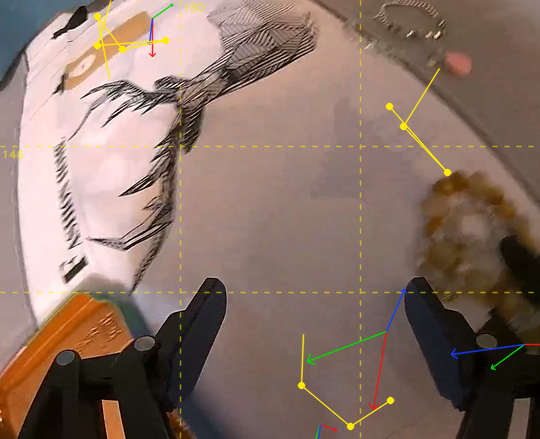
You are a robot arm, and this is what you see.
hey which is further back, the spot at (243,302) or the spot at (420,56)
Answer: The spot at (420,56)
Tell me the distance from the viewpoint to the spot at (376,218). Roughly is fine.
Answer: Approx. 136 mm
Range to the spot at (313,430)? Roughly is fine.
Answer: Approx. 113 mm
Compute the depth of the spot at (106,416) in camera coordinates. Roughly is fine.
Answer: Approx. 134 mm
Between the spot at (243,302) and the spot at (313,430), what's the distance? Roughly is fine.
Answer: Approx. 71 mm
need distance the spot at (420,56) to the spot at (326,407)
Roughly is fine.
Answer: Approx. 212 mm
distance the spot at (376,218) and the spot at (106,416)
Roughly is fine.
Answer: Approx. 196 mm
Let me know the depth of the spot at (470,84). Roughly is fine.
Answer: Approx. 147 mm
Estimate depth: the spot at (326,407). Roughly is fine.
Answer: Approx. 116 mm
